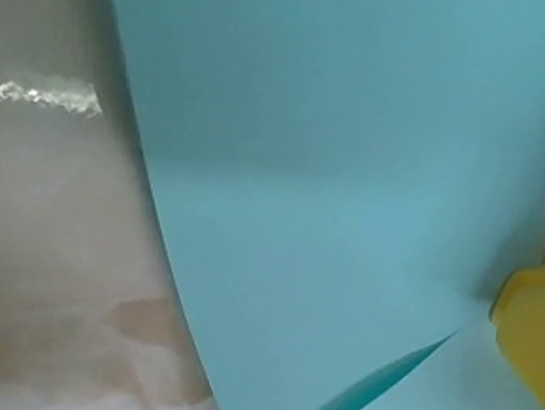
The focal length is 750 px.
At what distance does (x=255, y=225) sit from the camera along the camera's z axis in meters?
0.13

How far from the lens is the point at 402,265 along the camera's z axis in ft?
0.49

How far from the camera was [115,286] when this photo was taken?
0.12m

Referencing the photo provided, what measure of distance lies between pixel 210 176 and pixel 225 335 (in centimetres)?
2.8

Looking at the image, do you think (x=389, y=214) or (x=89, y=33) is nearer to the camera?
(x=89, y=33)

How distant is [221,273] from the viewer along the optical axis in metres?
0.13

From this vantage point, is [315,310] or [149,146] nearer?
[149,146]

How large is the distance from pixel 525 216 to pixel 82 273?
0.10m

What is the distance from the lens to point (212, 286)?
125 mm

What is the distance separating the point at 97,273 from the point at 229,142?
0.093 ft

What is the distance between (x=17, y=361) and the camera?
0.11m

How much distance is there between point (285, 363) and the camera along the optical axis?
138mm

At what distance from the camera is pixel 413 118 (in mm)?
141

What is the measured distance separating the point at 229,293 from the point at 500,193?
0.229 feet

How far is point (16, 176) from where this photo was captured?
0.10 meters

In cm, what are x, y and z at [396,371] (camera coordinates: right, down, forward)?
(2.7, 3.5, 15.5)

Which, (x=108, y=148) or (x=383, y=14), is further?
(x=383, y=14)

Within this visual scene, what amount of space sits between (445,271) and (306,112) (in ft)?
0.17

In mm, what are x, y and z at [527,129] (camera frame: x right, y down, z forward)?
(56, -17, 161)

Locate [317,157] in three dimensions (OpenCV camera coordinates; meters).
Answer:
(0.008, -0.008, 0.130)
